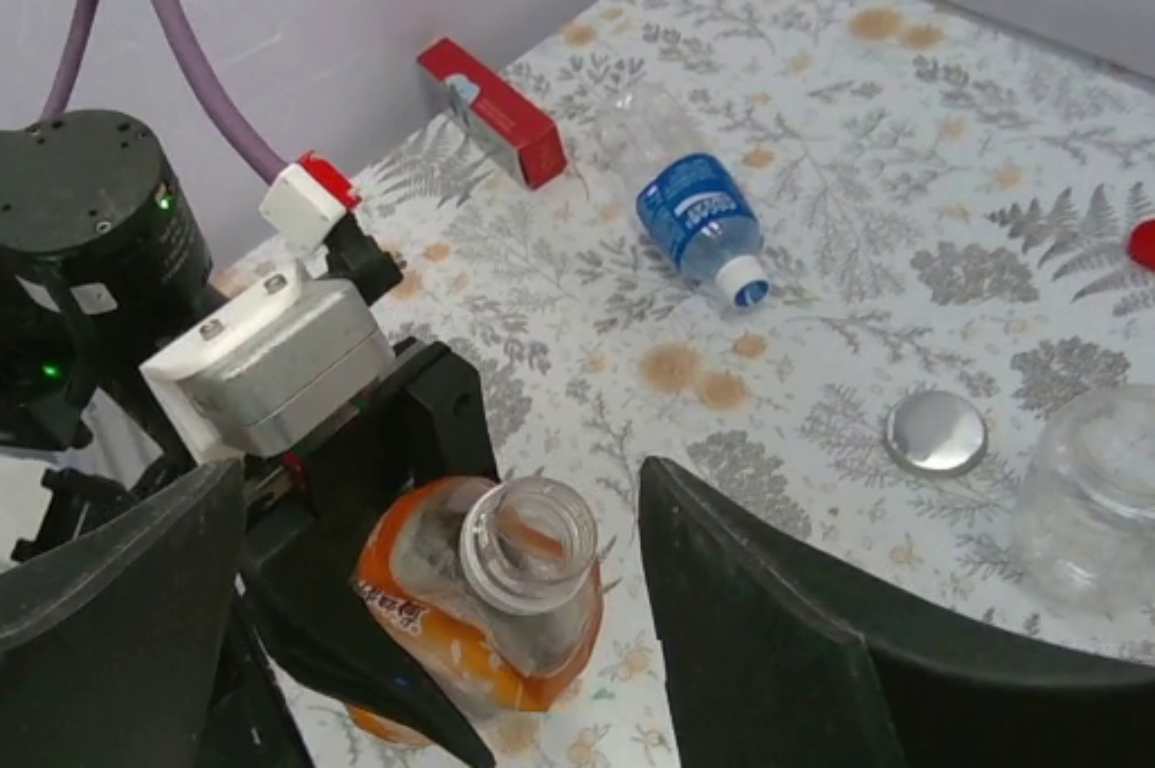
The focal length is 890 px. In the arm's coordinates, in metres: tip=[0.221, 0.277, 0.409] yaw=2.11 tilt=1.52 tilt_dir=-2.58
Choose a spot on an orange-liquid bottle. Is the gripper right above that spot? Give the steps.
Orange-liquid bottle: pixel (479, 571)
Going straight down, the gripper lands at: (551, 620)
Error right in the image ≈ -0.013 m
Error up in the image ≈ 0.010 m
Image right, in the arm's axes = (cos(yaw), sin(yaw)) = (cos(2.11), sin(2.11)) = (-0.513, 0.858)
Image up, in the arm's axes = (-sin(yaw), cos(yaw)) = (-0.858, -0.513)
Move = error right · image right + error up · image up = -0.013 · (-0.513, 0.858) + 0.010 · (-0.858, -0.513) = (-0.002, -0.016) m
Target = tip + move = (0.221, 0.277) + (-0.002, -0.016) = (0.219, 0.261) m
Distance to move = √((-0.002)² + (-0.016)²) = 0.016 m
Lined up (within 0.02 m)? 0.016 < 0.02, so yes
